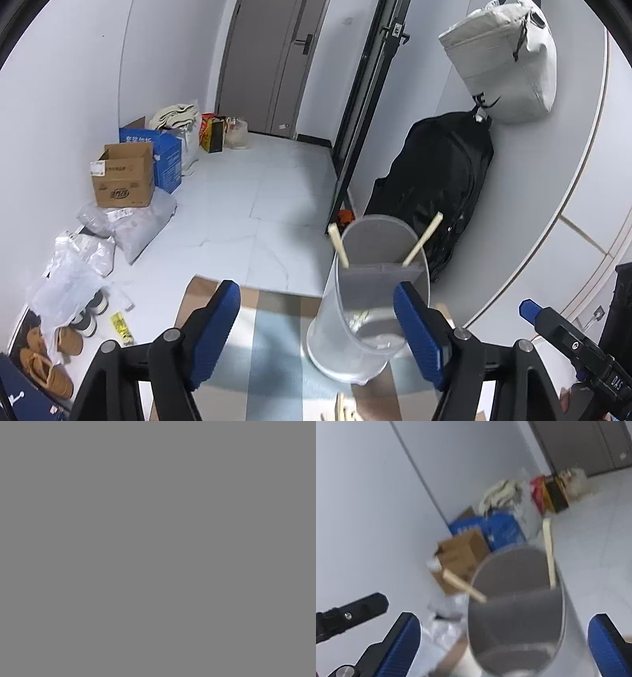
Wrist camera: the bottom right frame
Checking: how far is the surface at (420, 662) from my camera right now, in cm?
90.8 centimeters
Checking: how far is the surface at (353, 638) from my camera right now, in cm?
97.9 centimeters
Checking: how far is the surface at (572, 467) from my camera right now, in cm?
230.1 centimeters
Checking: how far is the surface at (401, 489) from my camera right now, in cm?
127.5 centimeters
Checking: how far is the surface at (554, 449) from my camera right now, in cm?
229.8 centimeters
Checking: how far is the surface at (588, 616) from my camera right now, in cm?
89.5 centimeters
